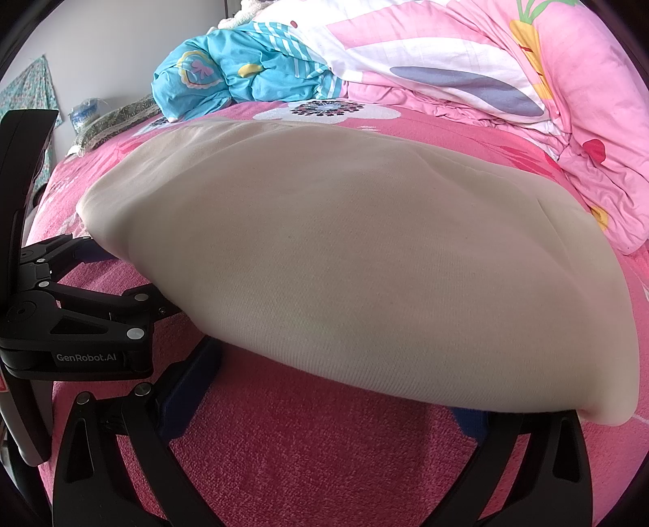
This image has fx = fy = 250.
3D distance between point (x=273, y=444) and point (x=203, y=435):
3.9 cm
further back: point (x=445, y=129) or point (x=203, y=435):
point (x=445, y=129)
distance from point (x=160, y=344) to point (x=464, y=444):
19.0 cm
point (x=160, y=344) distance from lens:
13.7 cm
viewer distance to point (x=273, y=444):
9.8 cm
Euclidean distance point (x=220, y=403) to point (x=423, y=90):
54.6 cm
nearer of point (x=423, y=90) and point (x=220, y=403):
point (x=220, y=403)
